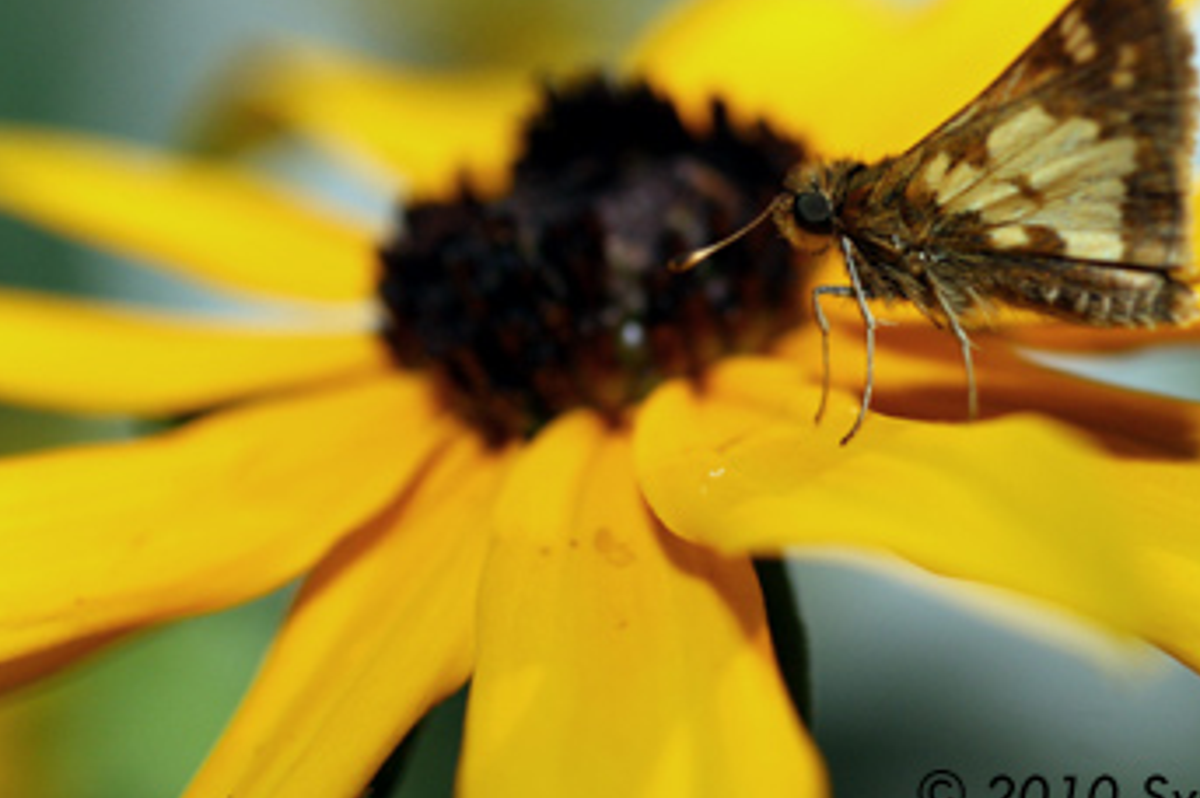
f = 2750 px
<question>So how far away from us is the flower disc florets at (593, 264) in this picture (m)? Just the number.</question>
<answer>0.108</answer>
